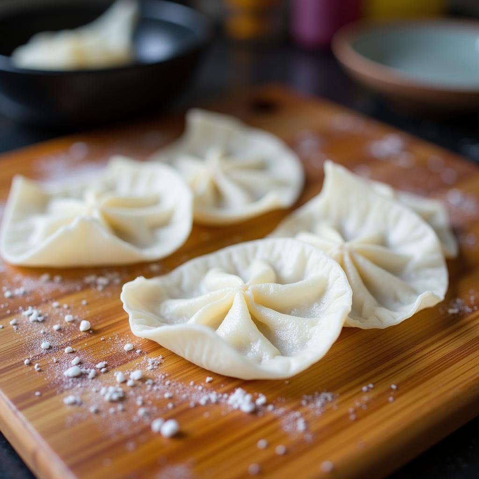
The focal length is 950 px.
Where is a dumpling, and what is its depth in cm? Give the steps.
Pixel: (245, 307)
Edges: (128, 313), (349, 303)
Size in pixels = √((349 - 128)² + (313 - 303)²) = 221 px
True size ≈ 8.5 cm
Distance from the camera = focal length · true size / size in pixels = 950 · 8.5 / 221 = 36.5 cm
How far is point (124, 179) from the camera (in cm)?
46.1
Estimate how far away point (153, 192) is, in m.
0.450
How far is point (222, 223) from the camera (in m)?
0.445
